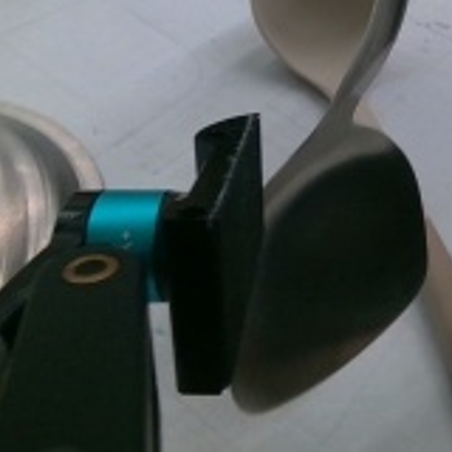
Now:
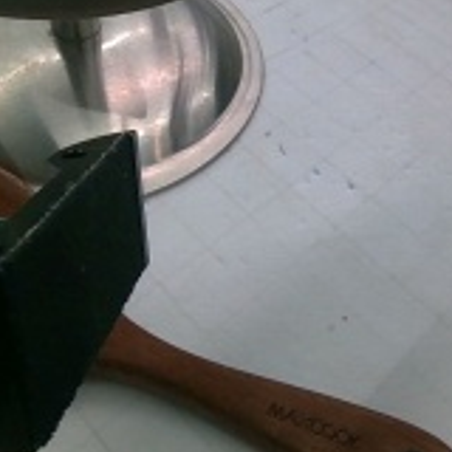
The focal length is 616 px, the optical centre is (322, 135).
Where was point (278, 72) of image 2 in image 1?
hidden
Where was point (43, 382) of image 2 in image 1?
on the gripper
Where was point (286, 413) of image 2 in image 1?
out of view
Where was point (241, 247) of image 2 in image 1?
hidden
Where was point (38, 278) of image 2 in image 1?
on the gripper
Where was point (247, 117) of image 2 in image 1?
hidden
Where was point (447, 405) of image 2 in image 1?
out of view
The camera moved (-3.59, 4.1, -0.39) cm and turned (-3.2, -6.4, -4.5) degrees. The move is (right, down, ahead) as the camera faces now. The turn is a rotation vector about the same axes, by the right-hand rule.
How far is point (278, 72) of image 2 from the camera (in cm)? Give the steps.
Match in image 1: hidden, so can't triangulate
Depth: about 26.7 cm
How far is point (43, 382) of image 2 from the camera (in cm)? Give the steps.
Match in image 1: it moves with the camera, so can't triangulate
Depth: about 6.9 cm
